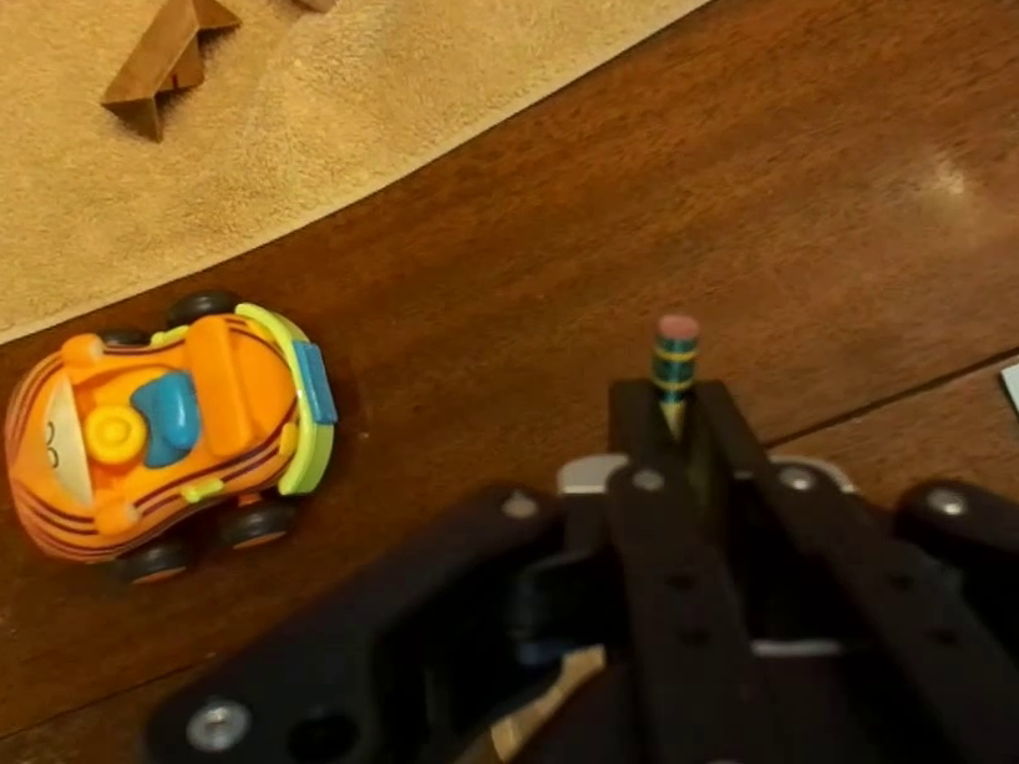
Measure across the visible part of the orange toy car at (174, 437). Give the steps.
Physical size: about 11.3 cm
Edges: (13, 494), (327, 384)
Size in pixels = sqrt((327 - 13)^2 + (494 - 384)^2) = 333 px
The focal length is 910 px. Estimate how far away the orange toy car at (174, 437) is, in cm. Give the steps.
Distance = focal length * physical size / size in pixels = 910 * 11.3 / 333 = 30.9 cm
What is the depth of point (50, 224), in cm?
39.7
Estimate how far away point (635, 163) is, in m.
0.35
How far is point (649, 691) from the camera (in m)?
0.08
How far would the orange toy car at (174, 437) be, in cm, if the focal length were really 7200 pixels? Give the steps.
Distance = focal length * physical size / size in pixels = 7200 * 11.3 / 333 = 244.3 cm
